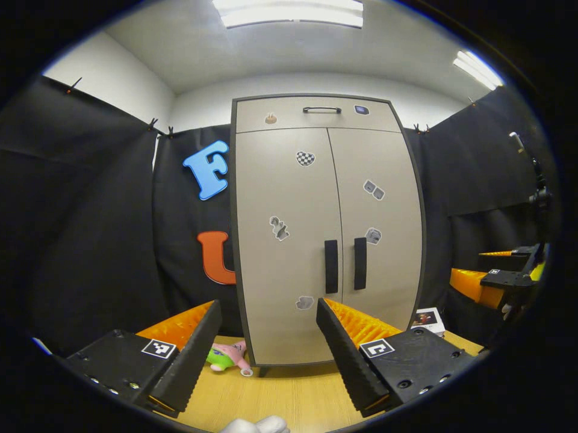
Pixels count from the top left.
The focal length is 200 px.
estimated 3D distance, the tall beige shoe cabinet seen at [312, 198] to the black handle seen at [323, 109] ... 322 millimetres.
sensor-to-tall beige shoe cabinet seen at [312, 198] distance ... 468 millimetres.
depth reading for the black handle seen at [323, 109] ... 497 millimetres.
